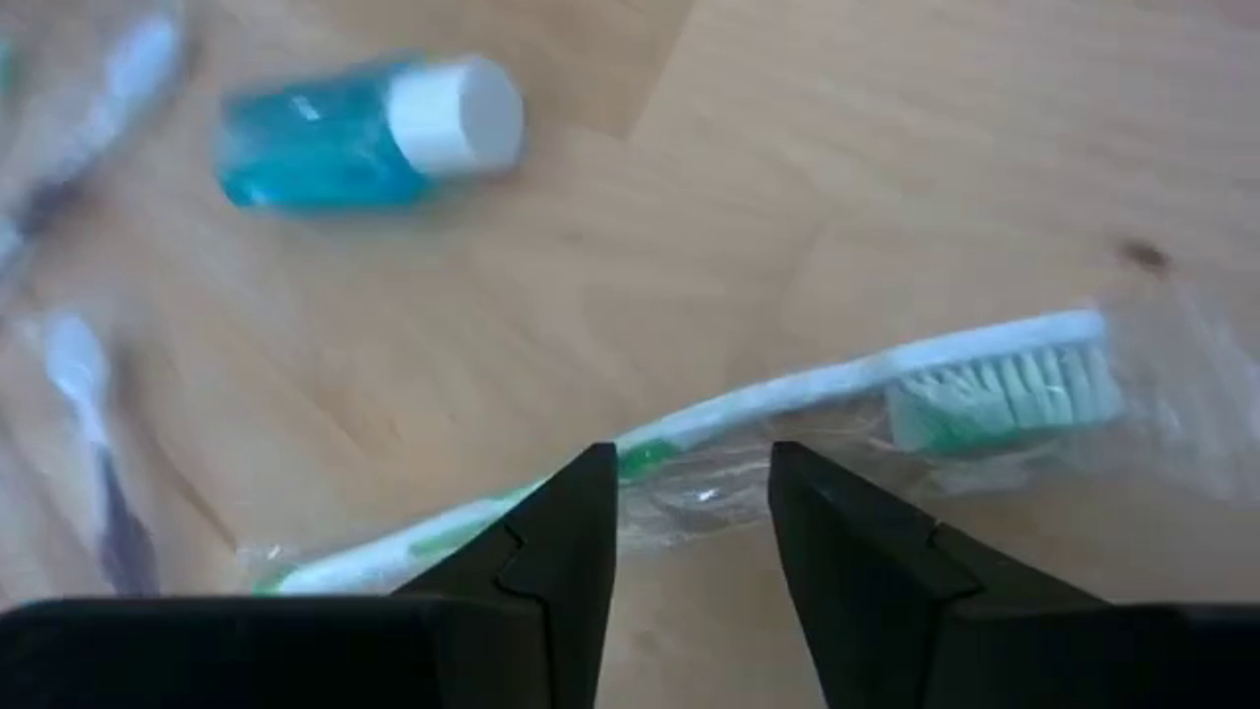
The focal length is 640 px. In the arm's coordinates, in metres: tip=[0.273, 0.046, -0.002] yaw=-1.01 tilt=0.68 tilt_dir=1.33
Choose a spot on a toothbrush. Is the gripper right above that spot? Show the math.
Toothbrush: at (75, 363)
Going straight down, the gripper lands at: (710, 464)
Error right in the picture ≈ -0.209 m
Error up in the picture ≈ 0.026 m
Picture right, in the arm's axes = (cos(yaw), sin(yaw)) = (cos(-1.01), sin(-1.01)) = (0.532, -0.847)
Picture up, in the arm's axes = (-sin(yaw), cos(yaw)) = (0.847, 0.532)
Move = error right × picture right + error up × picture up = -0.209 × (0.532, -0.847) + 0.026 × (0.847, 0.532) = (-0.089, 0.191) m
New position = tip + move = (0.273, 0.046) + (-0.089, 0.191) = (0.184, 0.237) m
Length of the move = √((-0.089)² + 0.191²) = 0.211 m
Lined up (within 0.02 m)? 0.211 ≥ 0.02, so no
